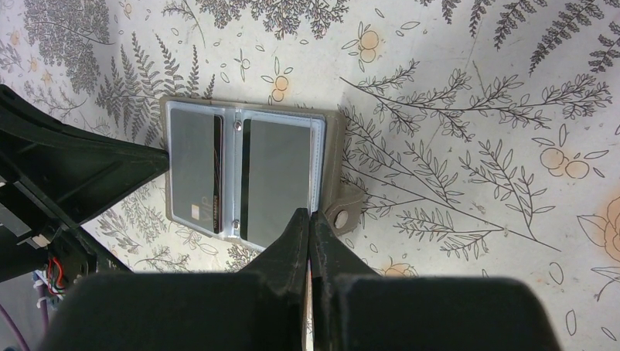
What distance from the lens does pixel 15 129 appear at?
208 mm

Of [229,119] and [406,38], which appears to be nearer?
[406,38]

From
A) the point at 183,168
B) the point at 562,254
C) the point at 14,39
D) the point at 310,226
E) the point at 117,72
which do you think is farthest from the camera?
the point at 14,39

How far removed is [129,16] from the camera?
271mm

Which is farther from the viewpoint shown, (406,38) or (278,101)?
(278,101)

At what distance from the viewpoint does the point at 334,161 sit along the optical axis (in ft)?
0.64

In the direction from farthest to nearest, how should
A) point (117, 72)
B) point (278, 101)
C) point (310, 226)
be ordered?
point (117, 72) > point (278, 101) > point (310, 226)

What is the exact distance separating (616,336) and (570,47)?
5.09 inches

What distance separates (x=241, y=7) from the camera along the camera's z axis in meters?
0.22

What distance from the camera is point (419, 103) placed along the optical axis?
0.564 feet

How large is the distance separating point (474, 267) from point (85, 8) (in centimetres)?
37.2

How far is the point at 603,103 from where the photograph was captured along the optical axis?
0.445 ft

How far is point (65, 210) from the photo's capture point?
0.749 ft

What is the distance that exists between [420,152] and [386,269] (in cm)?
7.2

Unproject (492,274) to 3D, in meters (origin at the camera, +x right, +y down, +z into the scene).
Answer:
(0.093, 0.051, 0.169)

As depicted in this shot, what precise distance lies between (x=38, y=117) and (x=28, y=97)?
0.21 meters

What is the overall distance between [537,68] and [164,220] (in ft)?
0.94

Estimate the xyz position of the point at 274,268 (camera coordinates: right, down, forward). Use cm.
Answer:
(-0.9, 2.3, 8.1)

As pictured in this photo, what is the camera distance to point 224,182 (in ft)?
0.76

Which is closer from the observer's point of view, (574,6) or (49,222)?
(574,6)

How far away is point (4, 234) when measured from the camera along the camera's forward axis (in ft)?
1.18

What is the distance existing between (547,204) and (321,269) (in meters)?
0.13

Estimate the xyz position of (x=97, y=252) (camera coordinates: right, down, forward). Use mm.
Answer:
(-234, 85, 366)
